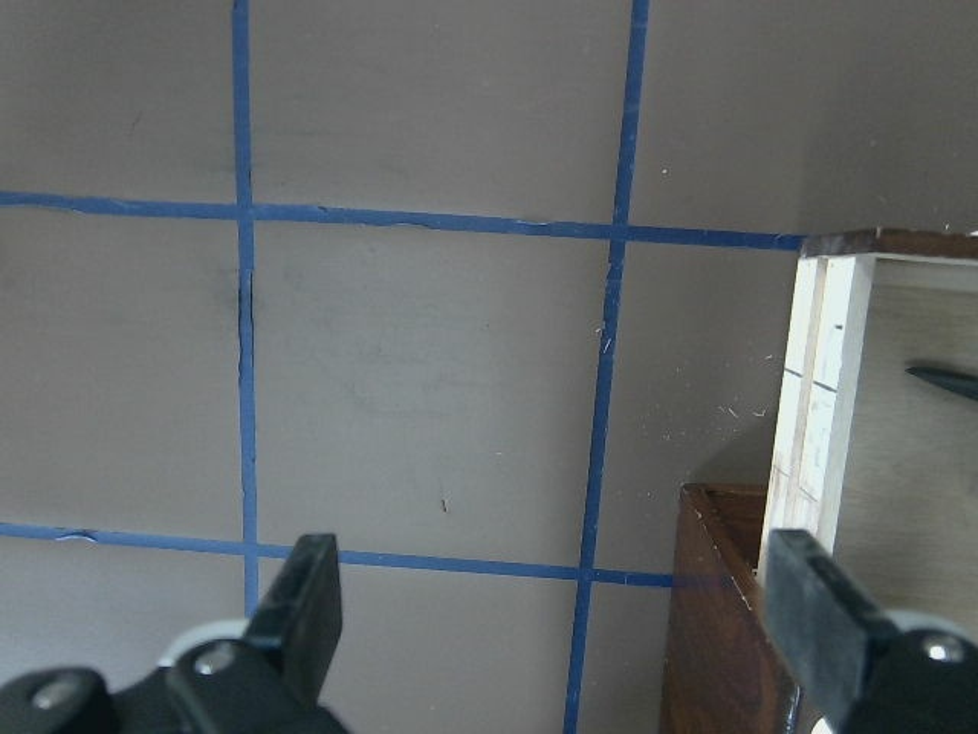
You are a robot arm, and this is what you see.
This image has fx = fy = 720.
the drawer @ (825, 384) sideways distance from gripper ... Right 12 centimetres
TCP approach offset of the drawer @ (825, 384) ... 15 centimetres
